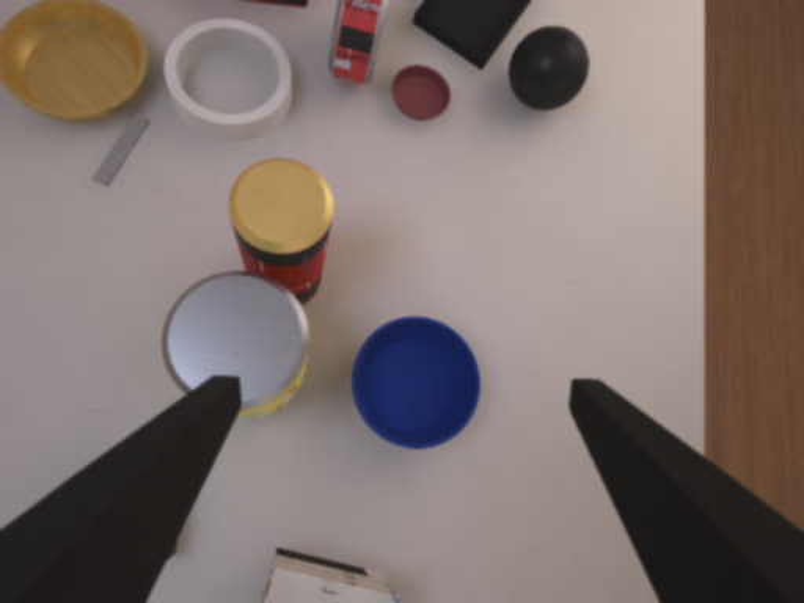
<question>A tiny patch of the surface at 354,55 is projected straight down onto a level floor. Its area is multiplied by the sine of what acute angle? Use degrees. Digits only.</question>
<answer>17</answer>
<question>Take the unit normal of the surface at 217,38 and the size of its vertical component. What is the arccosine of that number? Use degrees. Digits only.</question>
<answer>90</answer>
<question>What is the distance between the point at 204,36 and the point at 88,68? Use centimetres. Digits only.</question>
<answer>9</answer>
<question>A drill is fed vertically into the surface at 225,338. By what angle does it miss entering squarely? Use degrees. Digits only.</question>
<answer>0</answer>
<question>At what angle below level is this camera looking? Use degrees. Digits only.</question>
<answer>72</answer>
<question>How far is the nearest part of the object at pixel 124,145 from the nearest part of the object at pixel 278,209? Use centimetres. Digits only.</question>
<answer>12</answer>
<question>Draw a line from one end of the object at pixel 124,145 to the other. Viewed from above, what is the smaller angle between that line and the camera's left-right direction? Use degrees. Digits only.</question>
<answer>68</answer>
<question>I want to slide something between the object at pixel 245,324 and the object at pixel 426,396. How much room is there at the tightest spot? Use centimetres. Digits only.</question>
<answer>3</answer>
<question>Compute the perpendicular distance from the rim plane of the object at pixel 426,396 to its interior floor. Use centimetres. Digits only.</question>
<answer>3</answer>
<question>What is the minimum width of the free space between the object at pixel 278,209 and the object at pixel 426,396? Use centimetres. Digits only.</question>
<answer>5</answer>
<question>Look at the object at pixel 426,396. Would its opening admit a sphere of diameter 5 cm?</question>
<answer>yep</answer>
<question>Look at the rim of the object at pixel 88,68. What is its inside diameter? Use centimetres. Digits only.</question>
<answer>9</answer>
